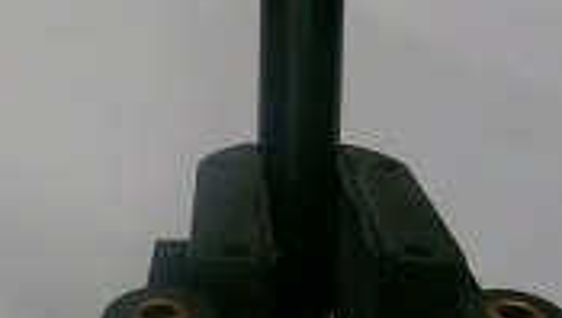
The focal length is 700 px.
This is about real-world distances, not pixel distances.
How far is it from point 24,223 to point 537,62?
16.2 cm

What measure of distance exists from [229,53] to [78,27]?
0.179 feet

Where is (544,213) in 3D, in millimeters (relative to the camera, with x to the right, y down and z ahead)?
(67, 14, 182)

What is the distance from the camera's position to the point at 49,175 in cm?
18.8

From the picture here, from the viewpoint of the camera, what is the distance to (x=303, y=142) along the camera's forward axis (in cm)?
8.7

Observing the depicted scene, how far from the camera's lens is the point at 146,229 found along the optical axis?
175 millimetres

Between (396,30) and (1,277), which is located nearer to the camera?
(1,277)

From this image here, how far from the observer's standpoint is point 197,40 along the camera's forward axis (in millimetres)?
232

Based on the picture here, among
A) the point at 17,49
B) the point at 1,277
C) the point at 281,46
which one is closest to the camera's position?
the point at 281,46

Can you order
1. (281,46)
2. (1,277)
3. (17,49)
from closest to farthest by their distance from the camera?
(281,46) → (1,277) → (17,49)

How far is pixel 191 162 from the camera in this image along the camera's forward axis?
192mm

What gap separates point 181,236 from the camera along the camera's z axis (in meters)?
0.173

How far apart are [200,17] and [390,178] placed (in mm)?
166

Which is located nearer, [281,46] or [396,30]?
[281,46]

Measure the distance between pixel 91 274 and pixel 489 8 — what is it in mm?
164

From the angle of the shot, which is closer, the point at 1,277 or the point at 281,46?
the point at 281,46

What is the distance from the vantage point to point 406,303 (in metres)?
0.071

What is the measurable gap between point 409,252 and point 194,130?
135 millimetres

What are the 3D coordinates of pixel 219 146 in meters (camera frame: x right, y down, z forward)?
(-0.018, -0.004, 0.197)

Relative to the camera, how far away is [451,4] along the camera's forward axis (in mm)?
248

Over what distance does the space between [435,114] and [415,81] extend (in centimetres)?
1.5

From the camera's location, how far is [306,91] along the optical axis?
0.085 metres

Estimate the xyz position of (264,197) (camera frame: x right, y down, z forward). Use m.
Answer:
(-0.002, 0.005, 0.082)
